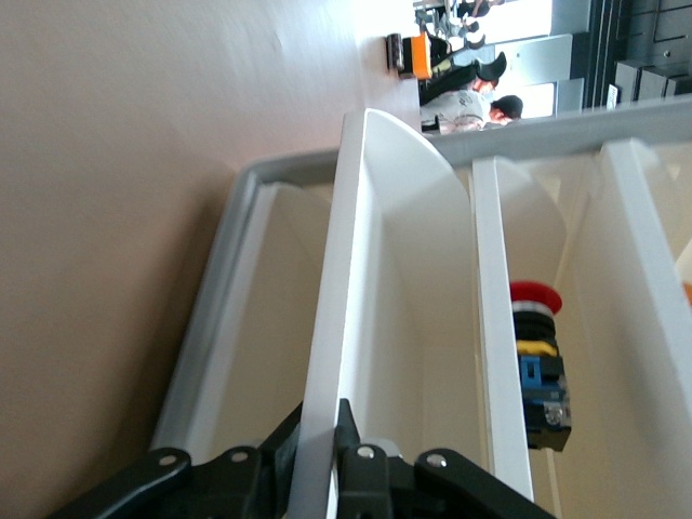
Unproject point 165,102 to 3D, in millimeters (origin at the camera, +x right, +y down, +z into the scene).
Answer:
(-90, -80, 205)

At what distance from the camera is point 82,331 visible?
0.513 feet

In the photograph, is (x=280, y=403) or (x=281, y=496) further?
(x=280, y=403)

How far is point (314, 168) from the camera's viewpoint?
9.90 inches

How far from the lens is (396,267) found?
28.3 cm

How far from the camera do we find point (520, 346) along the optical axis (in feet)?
0.635

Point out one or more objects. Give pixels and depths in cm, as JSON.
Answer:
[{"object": "red-capped button", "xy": [539, 362], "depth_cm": 18.8}]

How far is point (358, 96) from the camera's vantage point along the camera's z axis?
581 millimetres

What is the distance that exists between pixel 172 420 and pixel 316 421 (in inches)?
3.43

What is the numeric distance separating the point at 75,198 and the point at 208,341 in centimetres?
8.9

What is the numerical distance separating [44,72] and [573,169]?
249mm

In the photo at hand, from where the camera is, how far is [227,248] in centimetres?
23.8

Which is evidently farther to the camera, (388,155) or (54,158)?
(388,155)

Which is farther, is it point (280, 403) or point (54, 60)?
point (280, 403)

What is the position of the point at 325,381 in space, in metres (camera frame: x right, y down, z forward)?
(-0.008, 0.041, 0.148)

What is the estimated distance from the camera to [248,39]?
284 millimetres

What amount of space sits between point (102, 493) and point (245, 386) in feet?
0.372

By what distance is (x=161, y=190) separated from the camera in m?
0.200
